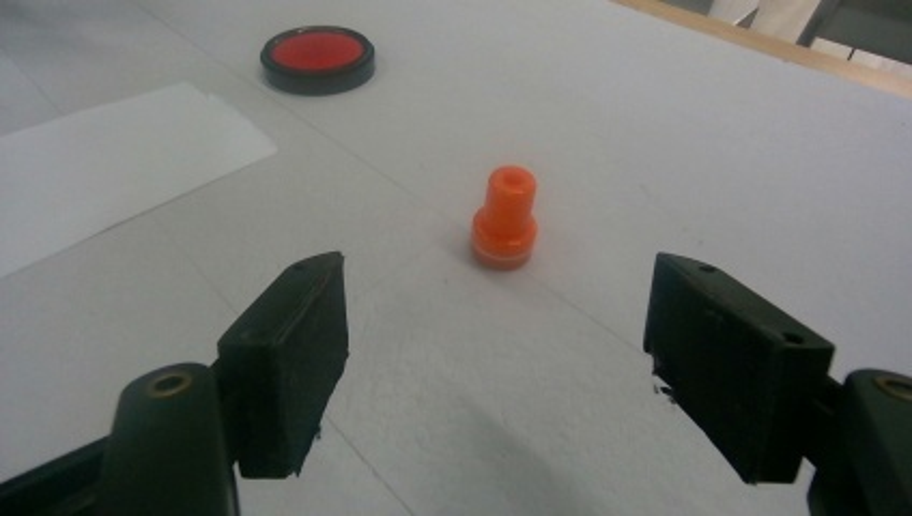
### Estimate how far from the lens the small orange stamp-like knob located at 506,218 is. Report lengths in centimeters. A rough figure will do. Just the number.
17

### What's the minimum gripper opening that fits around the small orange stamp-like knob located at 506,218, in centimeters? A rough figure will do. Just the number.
2

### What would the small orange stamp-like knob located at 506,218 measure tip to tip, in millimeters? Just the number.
40

